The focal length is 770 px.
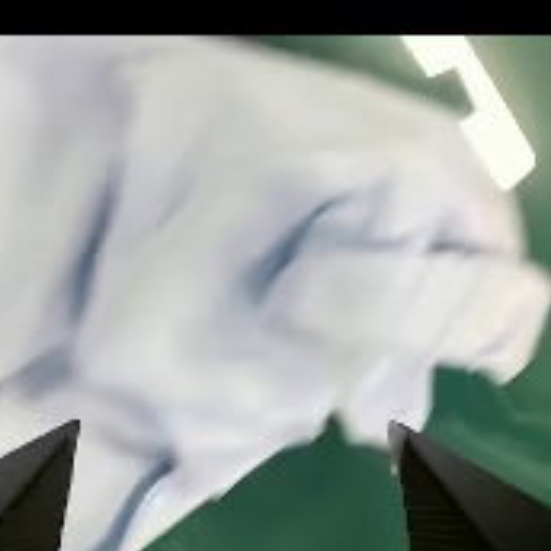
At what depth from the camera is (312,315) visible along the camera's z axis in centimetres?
32.9

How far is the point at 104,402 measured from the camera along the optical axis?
313 mm

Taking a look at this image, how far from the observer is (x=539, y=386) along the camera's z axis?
405mm

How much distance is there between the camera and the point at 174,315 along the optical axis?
1.022 feet

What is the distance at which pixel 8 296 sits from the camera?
0.300m

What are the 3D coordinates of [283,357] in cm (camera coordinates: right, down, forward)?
(0.3, 3.5, 33.0)

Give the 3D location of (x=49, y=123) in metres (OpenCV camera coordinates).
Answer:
(-0.085, -0.057, 0.289)

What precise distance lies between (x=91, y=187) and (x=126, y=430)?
4.02 inches

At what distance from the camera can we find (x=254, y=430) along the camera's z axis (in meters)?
0.336

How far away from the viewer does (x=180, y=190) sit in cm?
30.6

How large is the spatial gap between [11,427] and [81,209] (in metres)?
0.093

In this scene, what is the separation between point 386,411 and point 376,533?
0.065 metres

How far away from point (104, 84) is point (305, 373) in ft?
0.478

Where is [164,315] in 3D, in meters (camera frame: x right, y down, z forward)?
(-0.045, 0.016, 0.311)

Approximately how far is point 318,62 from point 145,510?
0.671ft

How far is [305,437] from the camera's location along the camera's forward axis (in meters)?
0.352

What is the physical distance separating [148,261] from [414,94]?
0.140 meters

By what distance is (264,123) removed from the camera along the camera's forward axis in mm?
311
